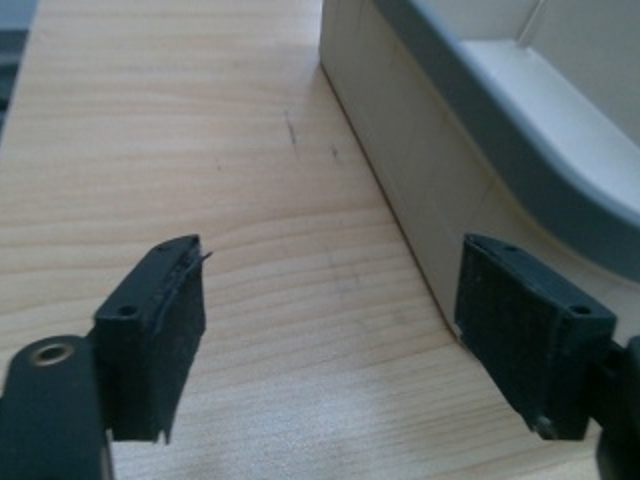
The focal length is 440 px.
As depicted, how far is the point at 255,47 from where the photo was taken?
0.975ft

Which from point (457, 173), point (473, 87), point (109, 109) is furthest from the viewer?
point (109, 109)

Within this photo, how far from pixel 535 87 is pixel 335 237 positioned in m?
0.20

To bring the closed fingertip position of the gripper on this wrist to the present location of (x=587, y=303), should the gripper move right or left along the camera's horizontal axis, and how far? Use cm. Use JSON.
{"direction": "right", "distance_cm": 4.2}

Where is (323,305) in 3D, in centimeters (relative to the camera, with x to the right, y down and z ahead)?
(0.1, 2.6, 17.8)

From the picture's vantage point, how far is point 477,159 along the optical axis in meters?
0.14

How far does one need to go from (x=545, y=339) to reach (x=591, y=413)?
0.043 ft

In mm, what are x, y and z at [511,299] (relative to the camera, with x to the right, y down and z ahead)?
(35, 11, 83)

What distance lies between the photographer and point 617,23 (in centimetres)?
28.3

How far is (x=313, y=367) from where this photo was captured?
0.526ft

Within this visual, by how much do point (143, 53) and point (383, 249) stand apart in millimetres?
205

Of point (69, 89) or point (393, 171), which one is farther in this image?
point (69, 89)

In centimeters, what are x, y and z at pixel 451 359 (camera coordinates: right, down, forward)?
(5.0, 4.6, 17.1)

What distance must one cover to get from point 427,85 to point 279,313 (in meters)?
0.10

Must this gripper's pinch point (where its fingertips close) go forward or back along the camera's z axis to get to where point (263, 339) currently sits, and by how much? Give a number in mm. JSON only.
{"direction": "forward", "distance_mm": 51}

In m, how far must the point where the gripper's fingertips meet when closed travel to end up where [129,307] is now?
0.06

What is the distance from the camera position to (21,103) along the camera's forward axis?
229 millimetres

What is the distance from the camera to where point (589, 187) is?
4.07 inches

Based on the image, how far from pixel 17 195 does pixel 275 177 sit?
121 millimetres

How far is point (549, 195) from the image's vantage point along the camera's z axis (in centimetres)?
10.9

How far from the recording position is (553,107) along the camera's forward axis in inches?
11.63

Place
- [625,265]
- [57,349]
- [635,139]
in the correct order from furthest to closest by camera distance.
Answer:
[635,139] → [625,265] → [57,349]

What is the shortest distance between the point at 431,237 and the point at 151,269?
125mm

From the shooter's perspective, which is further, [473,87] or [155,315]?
[473,87]

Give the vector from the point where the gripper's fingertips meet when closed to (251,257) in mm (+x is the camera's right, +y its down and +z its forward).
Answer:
(-31, 0, 73)

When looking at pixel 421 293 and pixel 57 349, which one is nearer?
pixel 57 349

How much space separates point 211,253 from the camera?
185mm
